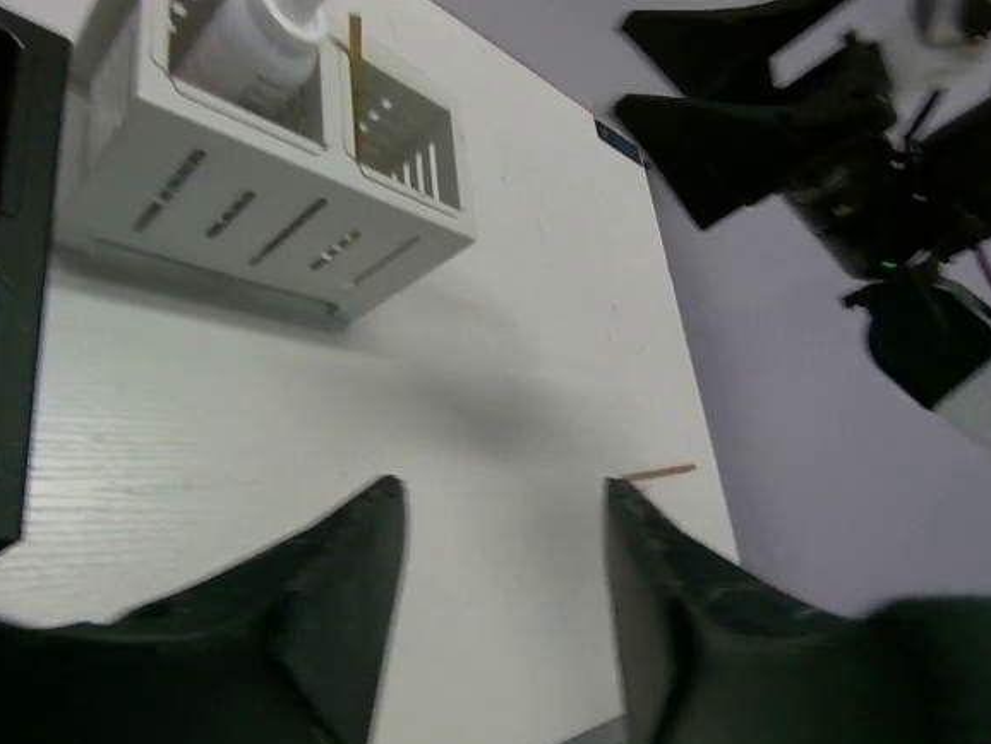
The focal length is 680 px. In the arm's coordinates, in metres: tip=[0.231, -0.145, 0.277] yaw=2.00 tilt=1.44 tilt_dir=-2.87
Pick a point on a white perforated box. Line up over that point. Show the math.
White perforated box: pixel (184, 177)
Spot straight below the gripper: (75, 629)
Offset right in the picture ~ -0.037 m, after correcting for the viewing angle (in raw pixels, the point is right of the landing spot)
Offset up in the picture ~ 0.192 m
Picture right, in the arm's axes = (cos(yaw), sin(yaw)) = (cos(2.00), sin(2.00)) = (-0.416, 0.909)
Picture up, in the arm's axes = (-sin(yaw), cos(yaw)) = (-0.909, -0.416)
Move = offset right * picture right + offset up * picture up = -0.037 * (-0.416, 0.909) + 0.192 * (-0.909, -0.416) = (-0.159, -0.114) m
Target = tip + move = (0.231, -0.145) + (-0.159, -0.114) = (0.072, -0.259) m
Distance to move = sqrt((-0.159)**2 + (-0.114)**2) = 0.196 m
Lined up before moving (within 0.02 m)? 0.196 >= 0.02, so no
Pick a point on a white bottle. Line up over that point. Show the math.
White bottle: pixel (256, 54)
Spot straight below the gripper: (75, 629)
Offset right in the picture ~ -0.040 m, after correcting for the viewing angle (in raw pixels, the point is right of the landing spot)
Offset up in the picture ~ 0.226 m
Picture right, in the arm's axes = (cos(yaw), sin(yaw)) = (cos(2.00), sin(2.00)) = (-0.416, 0.909)
Picture up, in the arm's axes = (-sin(yaw), cos(yaw)) = (-0.909, -0.416)
Move = offset right * picture right + offset up * picture up = -0.040 * (-0.416, 0.909) + 0.226 * (-0.909, -0.416) = (-0.189, -0.130) m
Target = tip + move = (0.231, -0.145) + (-0.189, -0.130) = (0.042, -0.275) m
Distance to move = sqrt((-0.189)**2 + (-0.130)**2) = 0.229 m
Lined up before moving (within 0.02 m)? 0.229 >= 0.02, so no
